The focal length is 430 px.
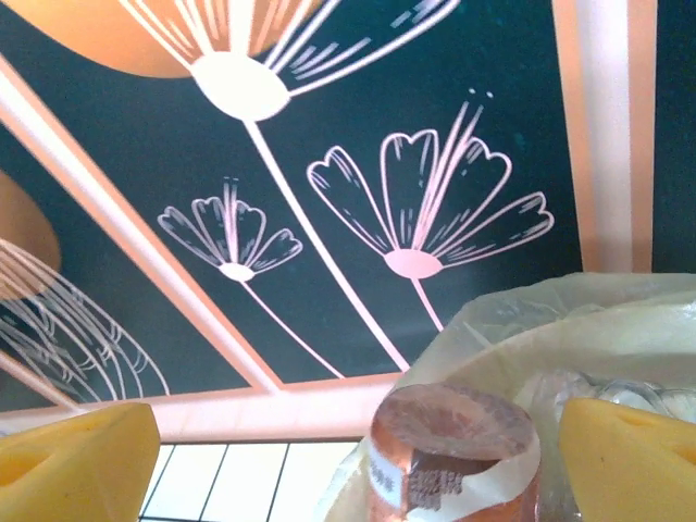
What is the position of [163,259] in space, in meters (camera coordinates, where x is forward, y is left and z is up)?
(0.372, 0.160, 0.005)

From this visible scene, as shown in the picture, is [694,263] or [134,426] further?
[694,263]

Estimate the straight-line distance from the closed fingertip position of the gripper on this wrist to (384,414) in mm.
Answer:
64

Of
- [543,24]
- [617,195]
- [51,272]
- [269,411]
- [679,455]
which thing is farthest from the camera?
[269,411]

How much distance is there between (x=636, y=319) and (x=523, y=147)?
0.124 metres

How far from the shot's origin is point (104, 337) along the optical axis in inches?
18.69

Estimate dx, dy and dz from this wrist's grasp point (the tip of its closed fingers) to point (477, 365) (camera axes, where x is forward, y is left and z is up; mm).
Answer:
(88, -53, -8)

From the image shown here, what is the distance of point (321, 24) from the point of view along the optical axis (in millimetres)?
225

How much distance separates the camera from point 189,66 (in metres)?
0.252

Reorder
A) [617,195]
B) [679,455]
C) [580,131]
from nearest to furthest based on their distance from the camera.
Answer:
[679,455]
[580,131]
[617,195]

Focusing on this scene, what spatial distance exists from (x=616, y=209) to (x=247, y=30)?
0.806 ft

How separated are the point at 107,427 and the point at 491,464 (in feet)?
0.343

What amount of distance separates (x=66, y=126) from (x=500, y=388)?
32.0cm

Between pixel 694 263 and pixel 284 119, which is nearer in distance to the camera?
pixel 284 119

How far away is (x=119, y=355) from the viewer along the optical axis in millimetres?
496

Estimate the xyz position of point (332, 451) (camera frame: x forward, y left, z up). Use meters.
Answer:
(0.520, 0.019, -0.226)

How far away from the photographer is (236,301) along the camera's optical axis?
0.394m

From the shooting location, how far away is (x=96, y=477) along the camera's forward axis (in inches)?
2.86

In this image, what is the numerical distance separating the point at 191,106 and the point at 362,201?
12.6cm

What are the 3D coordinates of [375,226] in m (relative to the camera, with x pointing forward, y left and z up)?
(0.310, -0.020, 0.028)

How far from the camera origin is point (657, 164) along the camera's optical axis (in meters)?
0.246

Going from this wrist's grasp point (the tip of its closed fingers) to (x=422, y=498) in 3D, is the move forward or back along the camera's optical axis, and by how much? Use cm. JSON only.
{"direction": "forward", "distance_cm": 3.7}

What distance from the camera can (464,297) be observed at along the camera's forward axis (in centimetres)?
34.4

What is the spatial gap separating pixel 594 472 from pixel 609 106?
21.5 centimetres

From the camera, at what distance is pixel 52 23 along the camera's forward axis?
0.248m

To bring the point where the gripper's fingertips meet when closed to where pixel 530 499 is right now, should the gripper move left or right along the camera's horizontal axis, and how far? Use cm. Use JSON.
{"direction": "right", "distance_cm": 5.4}

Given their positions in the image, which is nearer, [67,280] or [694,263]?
[694,263]
